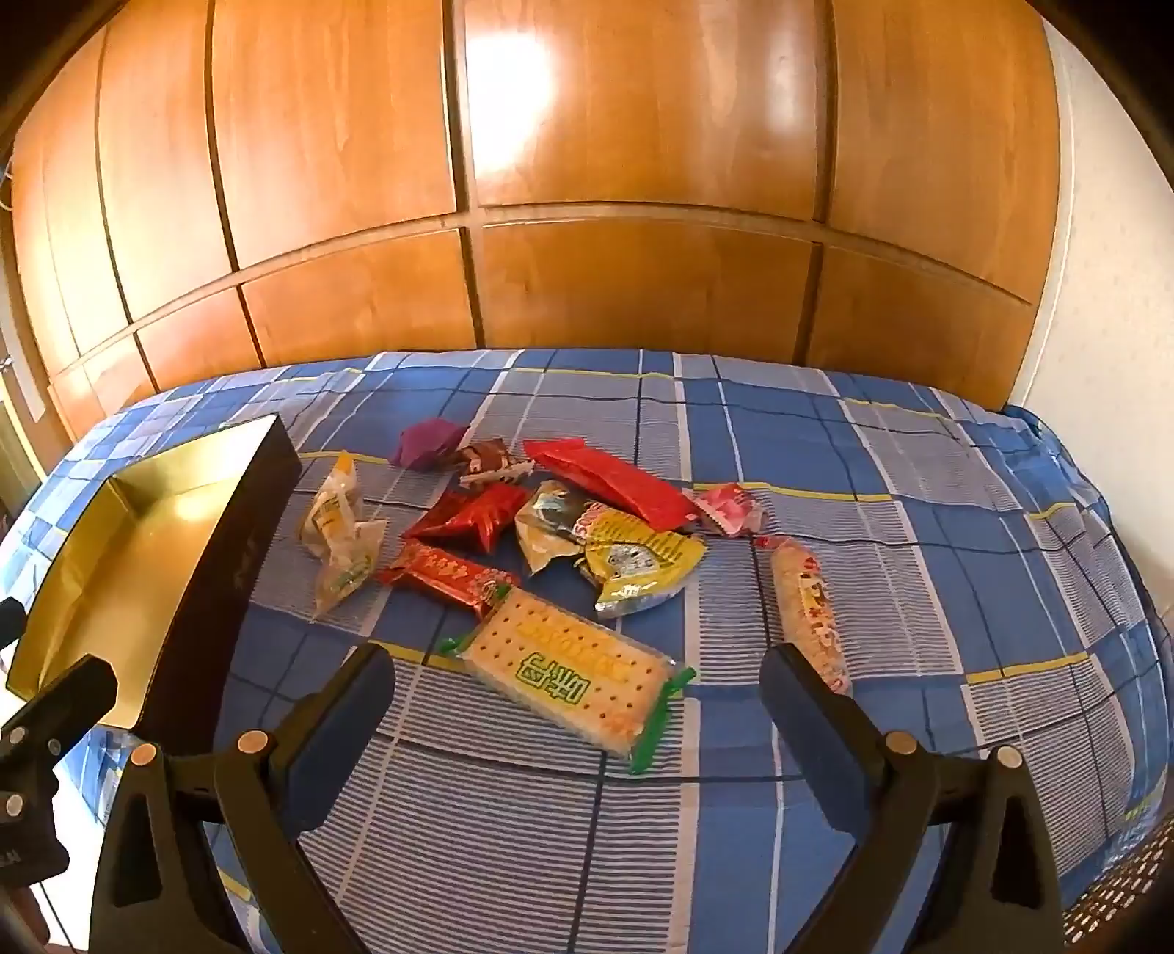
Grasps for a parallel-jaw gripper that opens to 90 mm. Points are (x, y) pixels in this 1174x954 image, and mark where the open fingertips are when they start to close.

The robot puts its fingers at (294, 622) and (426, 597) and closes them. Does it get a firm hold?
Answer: No

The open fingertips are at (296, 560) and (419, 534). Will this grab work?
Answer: Yes

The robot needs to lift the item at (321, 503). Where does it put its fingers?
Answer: [[299, 558], [393, 502]]

